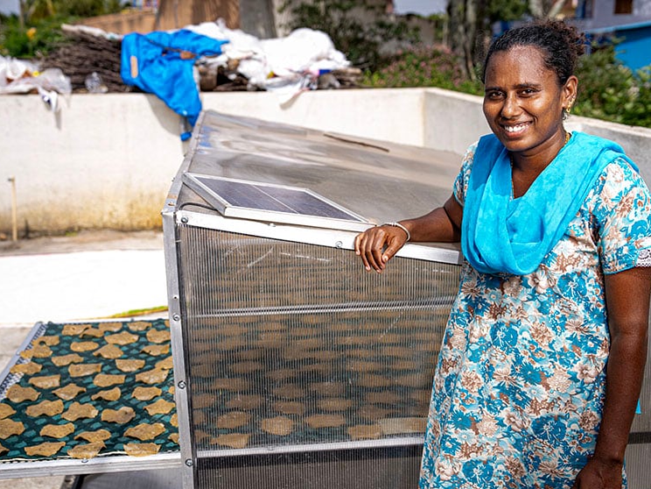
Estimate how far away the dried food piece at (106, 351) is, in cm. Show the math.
Edges: (94, 352), (121, 355)
Real span ~ 12.2 cm
Span in the image = sqrt((121 - 94)**2 + (355 - 352)**2) = 27 px
Focal length ~ 690 px
Depth = focal length * real span / span in the image = 690 * 12.2 / 27 = 311.8 cm
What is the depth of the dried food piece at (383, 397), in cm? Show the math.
Edges: (365, 397), (401, 397)
Real span ~ 9.9 cm
Span in the image = 401 - 365 = 36 px
Depth = focal length * real span / span in the image = 690 * 9.9 / 36 = 189.8 cm
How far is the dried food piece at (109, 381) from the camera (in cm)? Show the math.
Edges: (93, 380), (124, 381)
Real span ~ 12.8 cm
Span in the image = sqrt((124 - 93)**2 + (381 - 380)**2) = 31 px
Depth = focal length * real span / span in the image = 690 * 12.8 / 31 = 284.9 cm
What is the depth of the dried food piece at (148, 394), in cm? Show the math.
Edges: (132, 393), (161, 393)
Real span ~ 11.3 cm
Span in the image = 161 - 132 = 29 px
Depth = focal length * real span / span in the image = 690 * 11.3 / 29 = 268.9 cm
